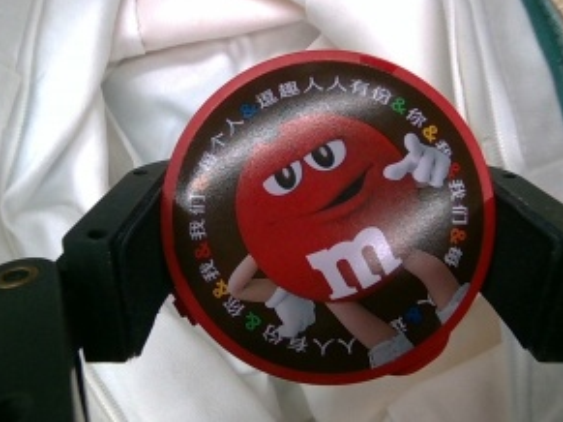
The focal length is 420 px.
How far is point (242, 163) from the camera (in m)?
0.078
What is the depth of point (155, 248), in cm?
8.1
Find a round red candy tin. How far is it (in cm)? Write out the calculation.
Pixel: (327, 204)
Edge pixels: (163, 216), (494, 216)
Apparent span = 494 - 163 = 331 px
Physical span: about 6.2 cm
Depth = focal length * physical span / apparent span = 420 * 6.2 / 331 = 7.9 cm
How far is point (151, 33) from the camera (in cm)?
21.7
